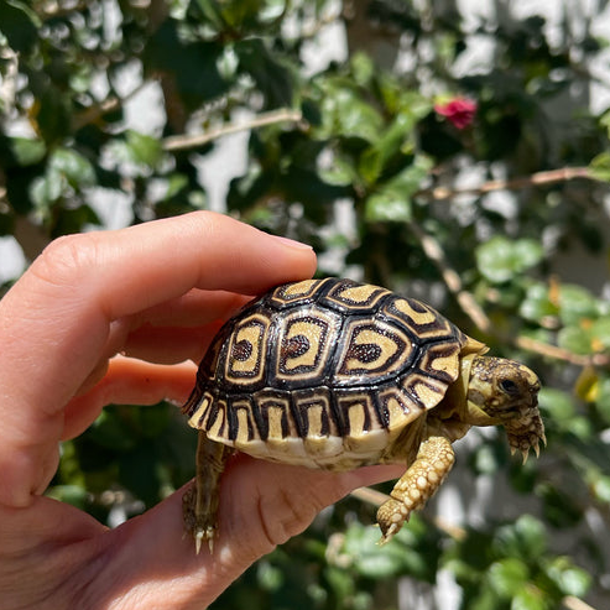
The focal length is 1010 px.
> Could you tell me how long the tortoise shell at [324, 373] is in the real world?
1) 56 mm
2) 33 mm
1)
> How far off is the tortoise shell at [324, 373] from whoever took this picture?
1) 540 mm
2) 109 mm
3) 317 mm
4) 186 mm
4)
